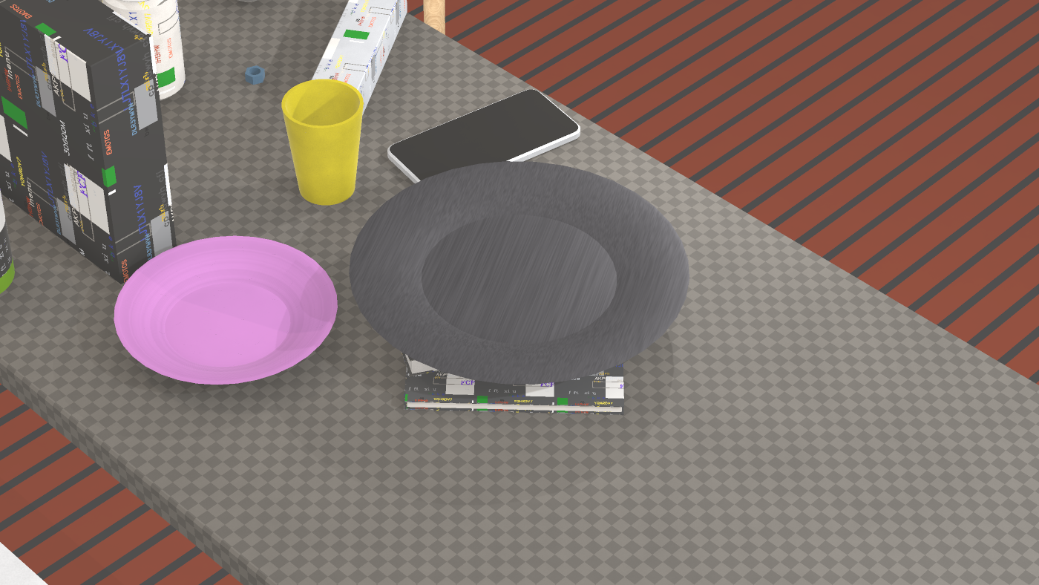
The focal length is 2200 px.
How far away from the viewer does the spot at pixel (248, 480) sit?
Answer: 1.62 m
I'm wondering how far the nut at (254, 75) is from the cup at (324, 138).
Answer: 0.21 m
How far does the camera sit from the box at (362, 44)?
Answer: 1.97 m
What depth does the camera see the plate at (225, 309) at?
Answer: 1.75 m
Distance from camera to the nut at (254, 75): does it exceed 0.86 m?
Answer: Yes
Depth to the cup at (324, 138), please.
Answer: 1.80 m
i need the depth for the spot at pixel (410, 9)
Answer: 3.23 m
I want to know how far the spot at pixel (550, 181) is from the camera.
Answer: 1.82 m
